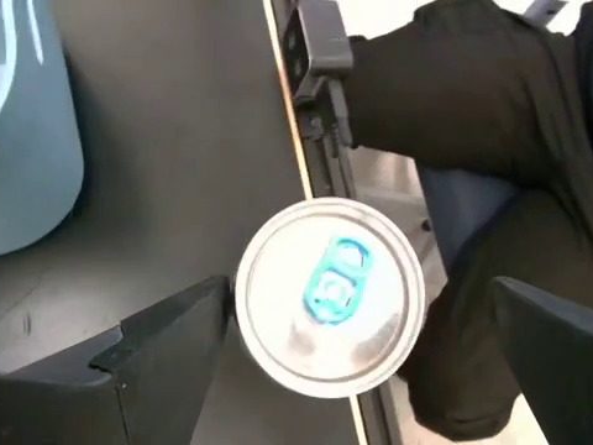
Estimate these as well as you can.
How far is the soda can at pixel [328, 299] from where the picture was taken? approx. 100 millimeters
Compute the depth of pixel [345, 245] in camera coordinates. approx. 104 millimeters
If I'm looking through this camera, how far away is pixel [115, 71]? approx. 246 millimeters
camera to pixel [531, 371] distance pls approx. 83 millimeters
Find the distance between pixel [141, 372] and the soda can at pixel [328, 299]. approx. 48 millimeters
does pixel [323, 373] sit further than 130 millimeters away from the lens
Answer yes or no. no
What's the distance from my viewpoint to pixel [141, 372]? approx. 66 millimeters
